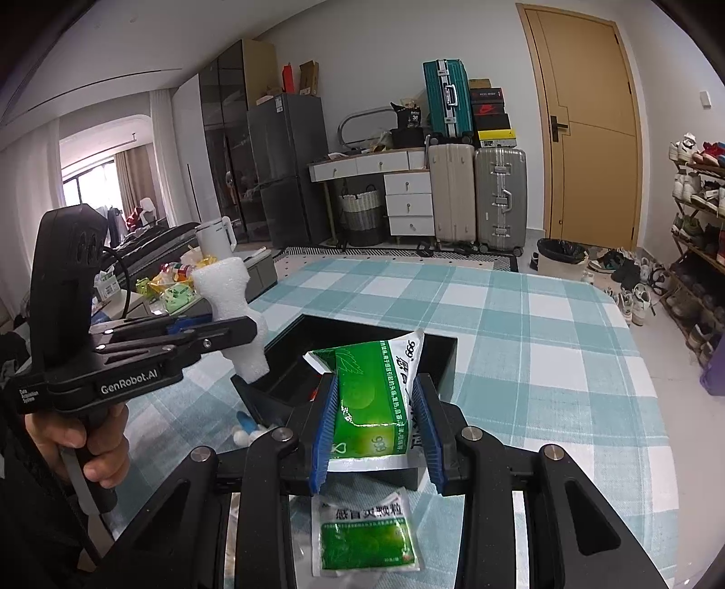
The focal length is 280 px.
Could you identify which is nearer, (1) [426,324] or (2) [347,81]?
(1) [426,324]

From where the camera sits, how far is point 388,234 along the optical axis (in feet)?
7.278

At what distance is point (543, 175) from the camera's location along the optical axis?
171.0cm

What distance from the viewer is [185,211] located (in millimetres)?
2765

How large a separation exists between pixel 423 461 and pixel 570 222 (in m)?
2.459

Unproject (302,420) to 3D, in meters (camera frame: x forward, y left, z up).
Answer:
(0.088, 0.025, -0.036)

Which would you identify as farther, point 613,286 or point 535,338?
point 613,286

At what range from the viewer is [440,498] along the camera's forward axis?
0.602 ft

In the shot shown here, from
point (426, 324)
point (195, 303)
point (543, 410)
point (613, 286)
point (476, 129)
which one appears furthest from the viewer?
point (476, 129)

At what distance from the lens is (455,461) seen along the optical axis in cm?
6.9

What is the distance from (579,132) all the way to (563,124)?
14.1cm

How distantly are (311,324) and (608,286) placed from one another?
67.00 inches

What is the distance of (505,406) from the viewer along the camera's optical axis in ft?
0.828

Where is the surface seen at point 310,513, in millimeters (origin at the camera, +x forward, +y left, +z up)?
(181, 54, -163)

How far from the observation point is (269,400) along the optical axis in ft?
0.673

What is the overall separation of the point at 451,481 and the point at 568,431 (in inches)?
9.10

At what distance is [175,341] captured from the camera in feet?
0.414

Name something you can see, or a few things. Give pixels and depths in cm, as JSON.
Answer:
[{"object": "green sachet", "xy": [376, 394], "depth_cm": 11.8}]
